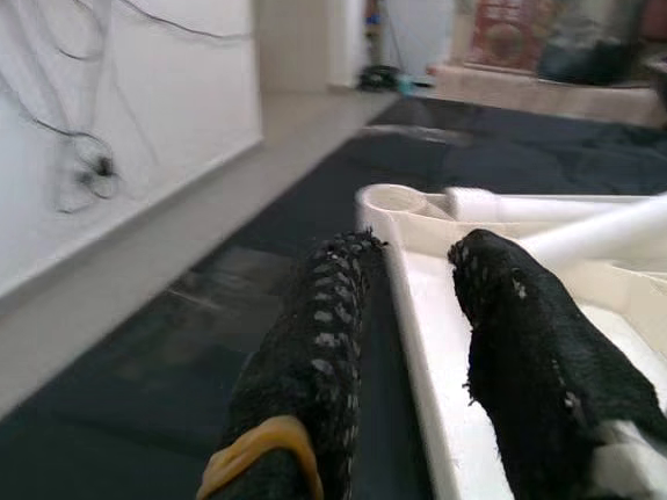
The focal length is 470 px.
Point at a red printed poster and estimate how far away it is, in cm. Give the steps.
Location: (514, 15)
Edge pixels: (475, 19), (549, 33)
Span in pixels = √((549 − 475)² + (33 − 19)²) = 75 px
Real span ≈ 16.4 cm
Depth = focal length × real span / span in pixels = 470 × 16.4 / 75 = 102.8 cm
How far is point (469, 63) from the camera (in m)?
1.099
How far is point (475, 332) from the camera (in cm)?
8.4
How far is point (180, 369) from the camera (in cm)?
26.6
